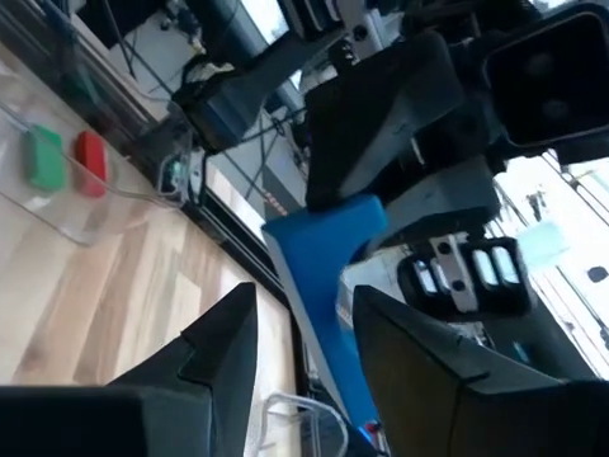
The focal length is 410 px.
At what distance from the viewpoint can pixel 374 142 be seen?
134 mm

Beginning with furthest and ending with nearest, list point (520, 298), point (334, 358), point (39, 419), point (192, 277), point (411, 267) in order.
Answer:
point (192, 277) → point (411, 267) → point (520, 298) → point (334, 358) → point (39, 419)

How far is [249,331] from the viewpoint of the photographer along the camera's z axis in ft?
0.28

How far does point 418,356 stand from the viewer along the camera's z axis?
0.07 meters

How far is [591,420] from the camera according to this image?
0.123ft

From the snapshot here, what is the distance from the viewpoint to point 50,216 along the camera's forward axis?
355 millimetres

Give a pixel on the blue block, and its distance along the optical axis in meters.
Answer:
(326, 274), 0.131 meters

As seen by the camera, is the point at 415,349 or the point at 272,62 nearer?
the point at 415,349

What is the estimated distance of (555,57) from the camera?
16.4 cm

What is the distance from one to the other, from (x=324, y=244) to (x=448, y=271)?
9.1 cm

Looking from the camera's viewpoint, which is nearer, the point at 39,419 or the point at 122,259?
the point at 39,419

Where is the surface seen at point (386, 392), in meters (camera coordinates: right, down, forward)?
(0.017, 0.033, 0.084)

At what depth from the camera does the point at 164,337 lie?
426 millimetres

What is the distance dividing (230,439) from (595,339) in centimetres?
439.1

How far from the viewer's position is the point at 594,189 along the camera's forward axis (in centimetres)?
407.9

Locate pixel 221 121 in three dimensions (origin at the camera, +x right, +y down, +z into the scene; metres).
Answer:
(-0.099, -0.128, 0.482)

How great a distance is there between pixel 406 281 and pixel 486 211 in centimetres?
6.3

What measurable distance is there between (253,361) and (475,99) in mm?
146
